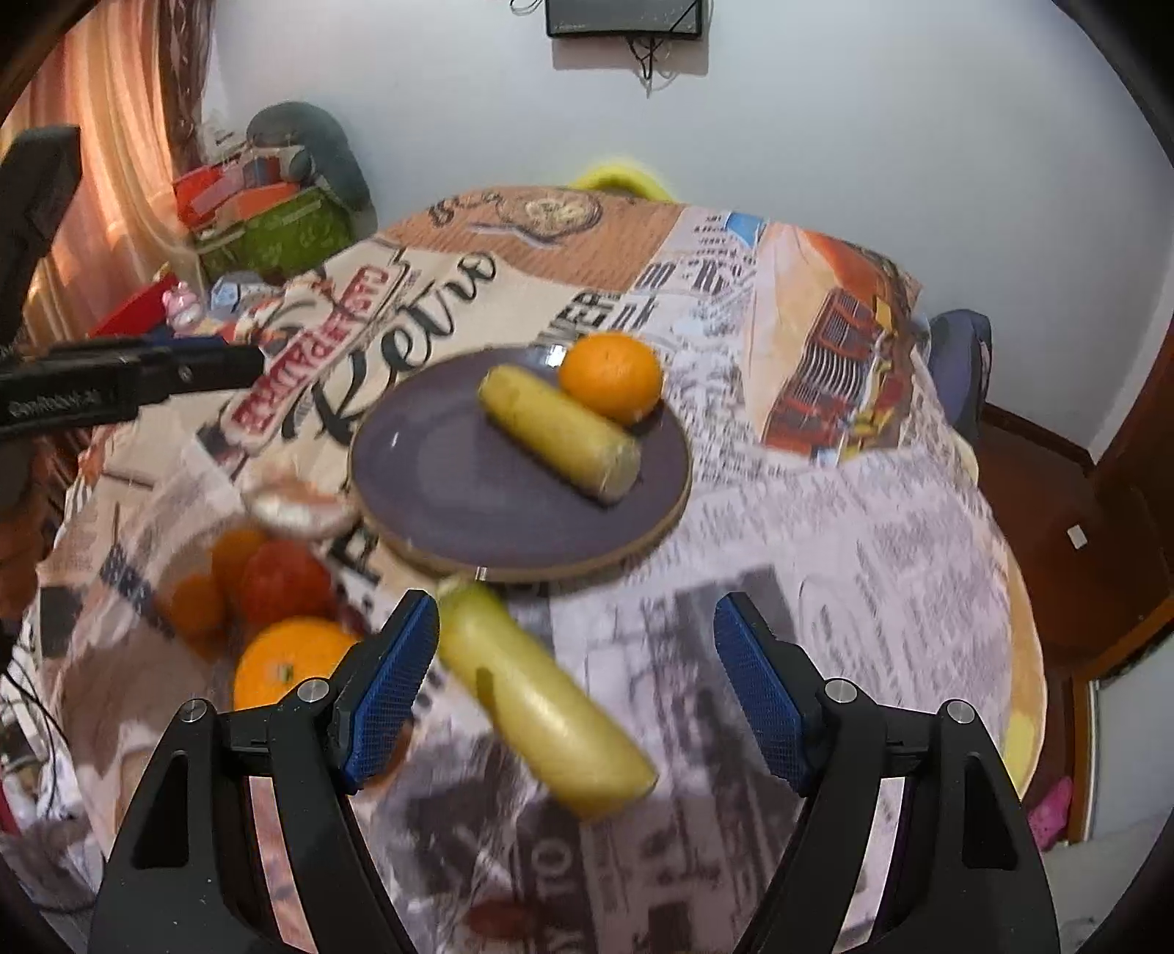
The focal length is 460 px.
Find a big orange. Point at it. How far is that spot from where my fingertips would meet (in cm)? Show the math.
Where the fingertips would meet: pixel (577, 611), depth ≈ 12.9 cm
Big orange: pixel (609, 372), depth ≈ 25.2 cm
Ahead = object depth - fingertip depth = 25.2 - 12.9 = 12.3 cm
Right of the fingertips ≈ 1.9 cm
Down from the fingertips ≈ -10.1 cm
Straight-line distance = sqrt(ahead^2 + right^2 + down^2) = sqrt(12.3^2 + 1.9^2 + (-10.1)^2) = 16.0 cm
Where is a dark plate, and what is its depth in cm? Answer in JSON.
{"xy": [446, 488], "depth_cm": 24.4}
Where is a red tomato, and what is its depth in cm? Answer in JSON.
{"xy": [283, 584], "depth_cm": 16.9}
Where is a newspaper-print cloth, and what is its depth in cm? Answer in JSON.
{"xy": [837, 505], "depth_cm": 23.0}
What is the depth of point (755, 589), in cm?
20.2
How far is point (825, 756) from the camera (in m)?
0.06
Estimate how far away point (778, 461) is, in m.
0.26
